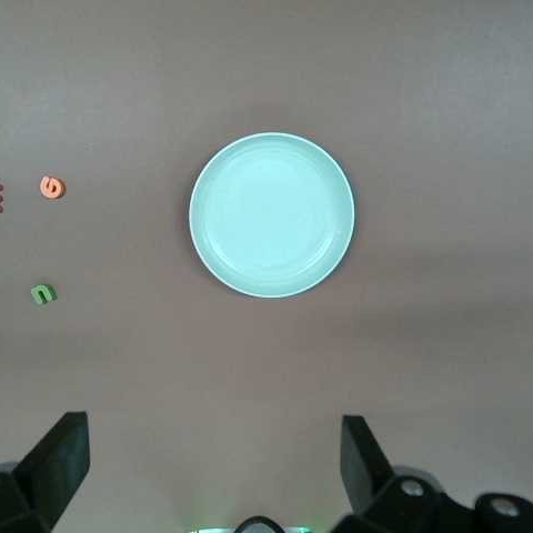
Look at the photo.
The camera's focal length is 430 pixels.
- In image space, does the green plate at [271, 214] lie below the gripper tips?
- No.
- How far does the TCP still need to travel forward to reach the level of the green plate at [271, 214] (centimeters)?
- Approximately 38.4 cm.
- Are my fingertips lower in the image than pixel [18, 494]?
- No.
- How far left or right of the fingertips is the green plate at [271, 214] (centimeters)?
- 4.5 cm right.
